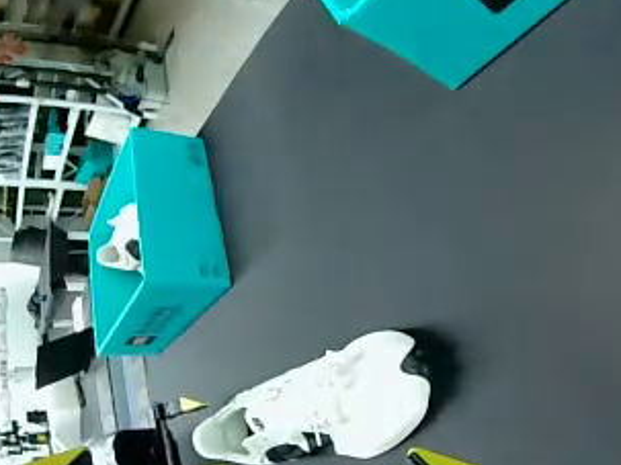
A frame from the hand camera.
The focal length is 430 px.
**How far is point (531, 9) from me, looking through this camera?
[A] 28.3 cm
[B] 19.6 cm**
A

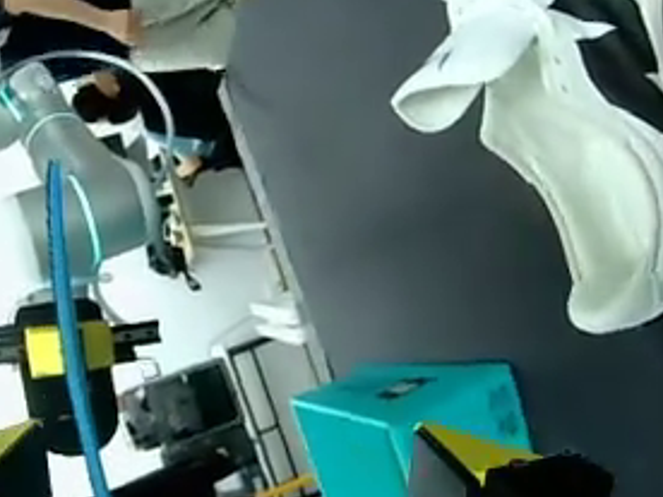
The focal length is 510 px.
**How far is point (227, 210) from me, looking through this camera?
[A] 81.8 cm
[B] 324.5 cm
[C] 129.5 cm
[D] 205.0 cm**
B

